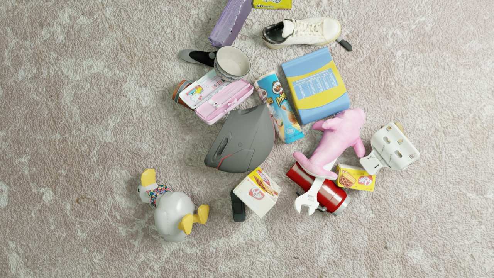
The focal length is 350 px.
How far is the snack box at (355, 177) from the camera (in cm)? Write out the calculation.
Edges: (336, 172), (375, 177)
True size across the view ≈ 12.1 cm
Apparent size = √((375 - 336)² + (177 - 172)²) = 39 px
Distance = focal length · true size / apparent size = 350 · 12.1 / 39 = 108.6 cm
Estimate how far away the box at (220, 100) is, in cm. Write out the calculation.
Edges: (197, 115), (245, 80)
True size across the view ≈ 18.8 cm
Apparent size = √((245 - 197)² + (115 - 80)²) = 59 px
Distance = focal length · true size / apparent size = 350 · 18.8 / 59 = 111.5 cm
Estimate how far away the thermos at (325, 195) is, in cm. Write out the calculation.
Edges: (290, 168), (343, 210)
True size across the view ≈ 21.0 cm
Apparent size = √((343 - 290)² + (210 - 168)²) = 68 px
Distance = focal length · true size / apparent size = 350 · 21.0 / 68 = 108.1 cm
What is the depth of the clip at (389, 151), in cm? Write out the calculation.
Edges: (363, 167), (407, 138)
True size across the view ≈ 15.0 cm
Apparent size = √((407 - 363)² + (167 - 138)²) = 53 px
Distance = focal length · true size / apparent size = 350 · 15.0 / 53 = 99.1 cm
